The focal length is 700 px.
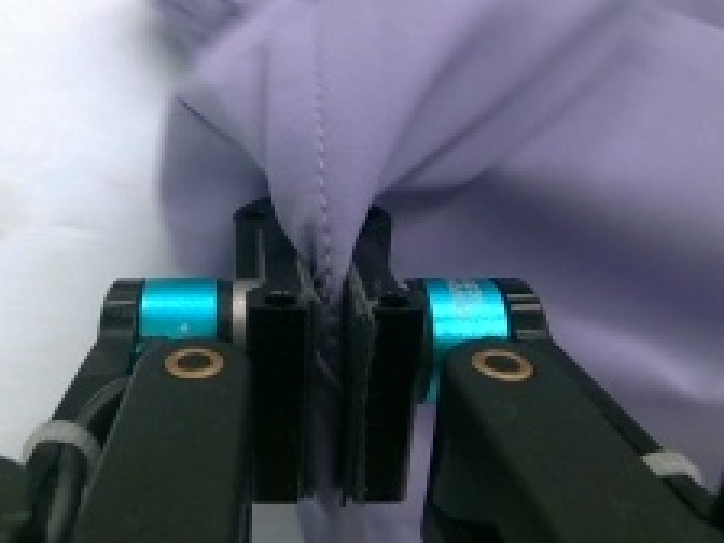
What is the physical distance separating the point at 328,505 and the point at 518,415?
3.6 cm

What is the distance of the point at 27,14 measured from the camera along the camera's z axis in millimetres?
187

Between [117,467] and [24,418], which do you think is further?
[24,418]

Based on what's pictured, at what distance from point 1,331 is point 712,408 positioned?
133mm

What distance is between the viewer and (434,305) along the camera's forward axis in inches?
3.54

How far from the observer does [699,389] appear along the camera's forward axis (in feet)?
0.457

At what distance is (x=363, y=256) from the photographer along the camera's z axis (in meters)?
0.097

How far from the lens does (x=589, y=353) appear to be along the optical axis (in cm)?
14.5

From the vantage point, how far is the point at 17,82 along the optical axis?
0.171 metres

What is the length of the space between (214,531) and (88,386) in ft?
0.104

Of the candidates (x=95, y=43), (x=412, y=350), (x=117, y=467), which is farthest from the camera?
(x=95, y=43)

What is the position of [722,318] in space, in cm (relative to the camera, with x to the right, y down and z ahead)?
(7.2, 0.9, 15.7)

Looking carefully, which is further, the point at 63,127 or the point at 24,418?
the point at 63,127

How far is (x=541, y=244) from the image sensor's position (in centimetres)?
16.0

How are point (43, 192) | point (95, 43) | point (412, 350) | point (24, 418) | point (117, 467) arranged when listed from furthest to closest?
point (95, 43) → point (43, 192) → point (24, 418) → point (412, 350) → point (117, 467)

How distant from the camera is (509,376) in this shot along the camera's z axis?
7.6cm

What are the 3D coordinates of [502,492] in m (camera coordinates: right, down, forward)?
(0.012, 0.019, 0.065)

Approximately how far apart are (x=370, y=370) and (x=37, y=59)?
14.6 cm

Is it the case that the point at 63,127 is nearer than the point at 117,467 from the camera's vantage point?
No

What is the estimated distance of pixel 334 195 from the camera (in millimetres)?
101

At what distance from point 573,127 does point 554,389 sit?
10.7 cm

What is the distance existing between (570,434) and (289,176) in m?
0.054

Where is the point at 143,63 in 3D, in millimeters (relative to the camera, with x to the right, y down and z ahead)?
(-59, -57, 182)
